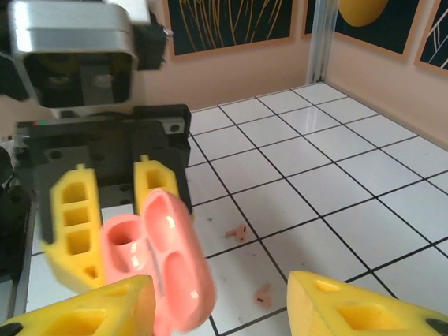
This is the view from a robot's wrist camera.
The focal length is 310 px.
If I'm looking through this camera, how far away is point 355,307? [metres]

~0.069 metres.

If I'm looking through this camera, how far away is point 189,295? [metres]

~0.110 metres.

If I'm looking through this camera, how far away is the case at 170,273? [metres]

~0.122 metres.

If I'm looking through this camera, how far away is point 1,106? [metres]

~0.642 metres.

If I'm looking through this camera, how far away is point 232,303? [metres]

~0.353 metres.

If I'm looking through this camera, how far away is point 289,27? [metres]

~0.807 metres.

